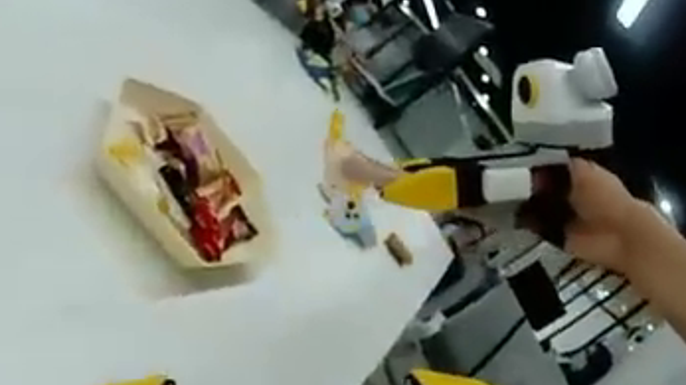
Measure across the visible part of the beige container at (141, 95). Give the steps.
Actual span ≈ 20.7 cm
Edges: (116, 102), (258, 264)
Apparent span = √((258 - 116)² + (264 - 102)²) = 215 px
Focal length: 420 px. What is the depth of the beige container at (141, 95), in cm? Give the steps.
Distance = focal length × actual span / apparent span = 420 × 20.7 / 215 = 40.4 cm
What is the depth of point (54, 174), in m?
0.269
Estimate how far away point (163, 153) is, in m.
0.382
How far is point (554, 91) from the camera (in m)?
0.247
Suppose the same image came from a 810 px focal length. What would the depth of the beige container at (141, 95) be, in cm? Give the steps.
Distance = focal length × actual span / apparent span = 810 × 20.7 / 215 = 78.0 cm
